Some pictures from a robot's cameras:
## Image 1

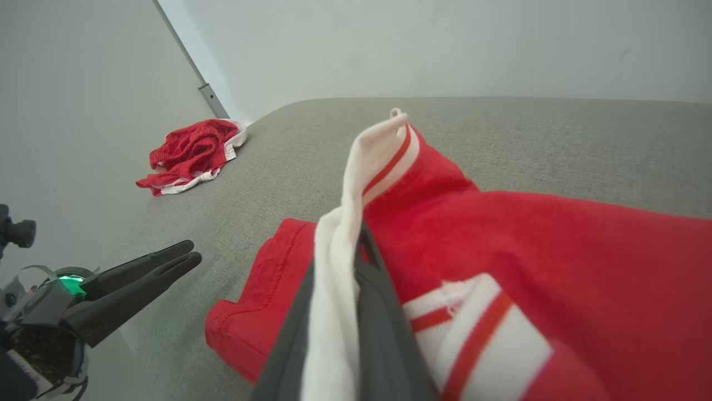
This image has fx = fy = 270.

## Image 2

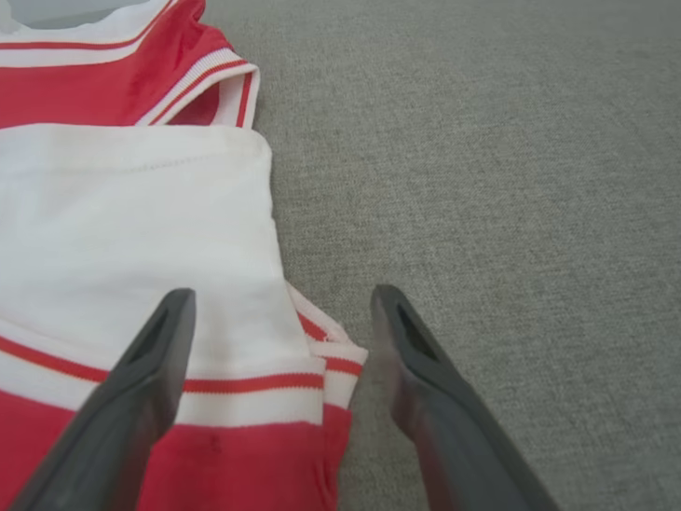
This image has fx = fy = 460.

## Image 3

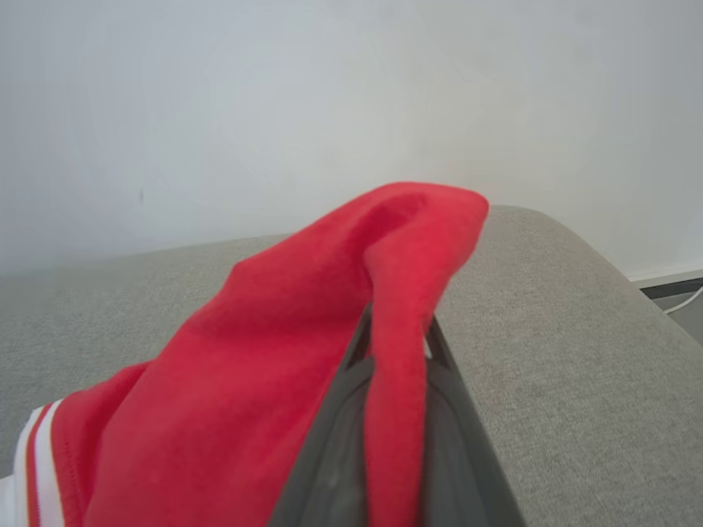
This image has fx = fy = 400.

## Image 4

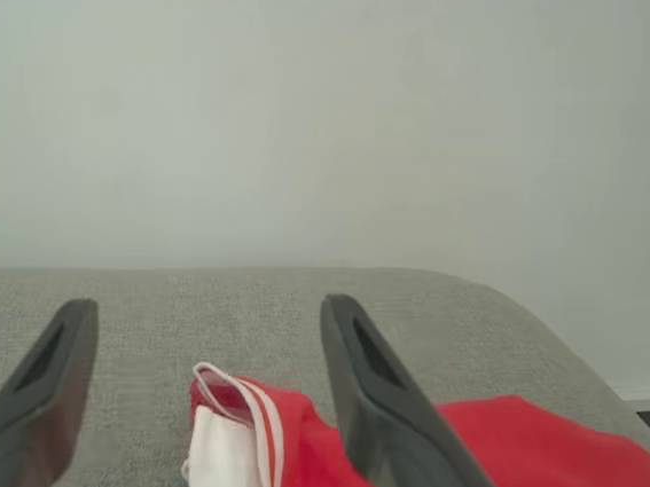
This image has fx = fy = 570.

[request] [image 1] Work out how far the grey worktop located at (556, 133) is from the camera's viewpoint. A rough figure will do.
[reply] The depth is 24 centimetres.
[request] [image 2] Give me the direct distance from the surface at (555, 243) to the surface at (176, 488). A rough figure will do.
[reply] That's roughly 13 centimetres.
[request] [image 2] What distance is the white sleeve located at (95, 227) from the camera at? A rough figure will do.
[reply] 15 centimetres from the camera.
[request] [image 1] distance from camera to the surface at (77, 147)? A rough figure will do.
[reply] 78 centimetres, roughly.
